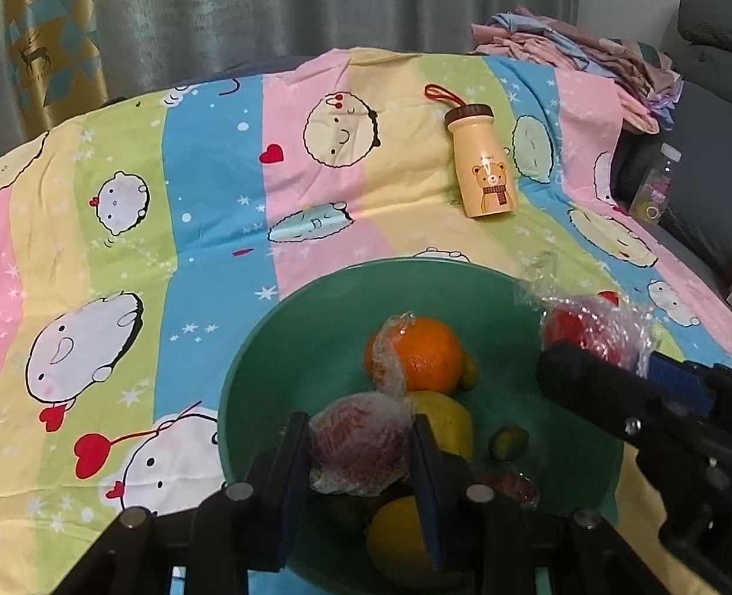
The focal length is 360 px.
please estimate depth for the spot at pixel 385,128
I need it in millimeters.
Around 408 millimeters

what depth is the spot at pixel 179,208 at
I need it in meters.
Around 0.379 meters

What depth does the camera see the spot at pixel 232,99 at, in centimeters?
Around 37.0 centimeters

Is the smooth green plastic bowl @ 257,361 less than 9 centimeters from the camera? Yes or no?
No

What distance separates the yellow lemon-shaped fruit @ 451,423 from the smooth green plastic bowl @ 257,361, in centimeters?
Around 11.0 centimeters

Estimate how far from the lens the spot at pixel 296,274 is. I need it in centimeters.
Around 34.7 centimeters

